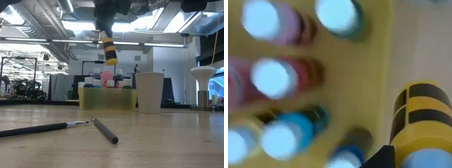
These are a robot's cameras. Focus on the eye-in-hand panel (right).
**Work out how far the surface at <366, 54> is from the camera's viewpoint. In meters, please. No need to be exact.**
0.31

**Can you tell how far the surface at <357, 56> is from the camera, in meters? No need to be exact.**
0.32

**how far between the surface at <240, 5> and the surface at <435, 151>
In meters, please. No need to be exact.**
0.30

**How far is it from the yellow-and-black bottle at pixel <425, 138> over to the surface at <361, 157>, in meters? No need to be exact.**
0.15

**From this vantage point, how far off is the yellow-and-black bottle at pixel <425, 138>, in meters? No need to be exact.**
0.10

